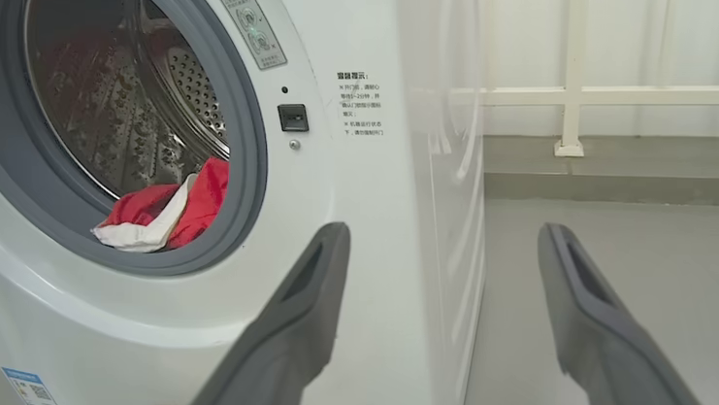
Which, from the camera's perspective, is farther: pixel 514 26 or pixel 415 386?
pixel 514 26

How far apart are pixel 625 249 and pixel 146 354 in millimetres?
879

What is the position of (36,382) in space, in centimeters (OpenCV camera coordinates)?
(-42.1, 23.5, 67.4)

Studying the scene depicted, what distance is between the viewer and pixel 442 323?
471 mm

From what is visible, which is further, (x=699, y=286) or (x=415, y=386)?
(x=699, y=286)

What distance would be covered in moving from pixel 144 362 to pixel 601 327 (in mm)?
595

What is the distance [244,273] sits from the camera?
0.484 metres

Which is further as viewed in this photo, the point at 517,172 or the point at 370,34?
the point at 517,172

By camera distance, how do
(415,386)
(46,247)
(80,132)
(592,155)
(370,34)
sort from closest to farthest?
(370,34), (415,386), (46,247), (80,132), (592,155)

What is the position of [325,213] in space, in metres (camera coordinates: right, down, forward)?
(-0.029, 0.009, 0.414)

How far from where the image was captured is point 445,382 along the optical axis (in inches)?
19.58

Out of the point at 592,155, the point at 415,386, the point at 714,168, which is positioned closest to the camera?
the point at 415,386

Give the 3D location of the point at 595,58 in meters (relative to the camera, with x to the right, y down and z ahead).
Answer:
(0.614, -0.379, 1.174)

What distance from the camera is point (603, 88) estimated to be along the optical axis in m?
1.142

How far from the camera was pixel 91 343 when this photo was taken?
58.8cm

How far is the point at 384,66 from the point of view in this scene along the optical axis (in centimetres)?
32.1

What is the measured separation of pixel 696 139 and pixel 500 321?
86.8 cm

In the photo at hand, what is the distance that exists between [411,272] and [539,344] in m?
0.469

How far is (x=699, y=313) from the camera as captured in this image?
739 mm

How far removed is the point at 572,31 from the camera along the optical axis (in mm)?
1084

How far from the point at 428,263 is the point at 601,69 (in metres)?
1.041

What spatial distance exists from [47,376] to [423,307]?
0.533m

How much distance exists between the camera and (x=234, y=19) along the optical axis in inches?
14.29
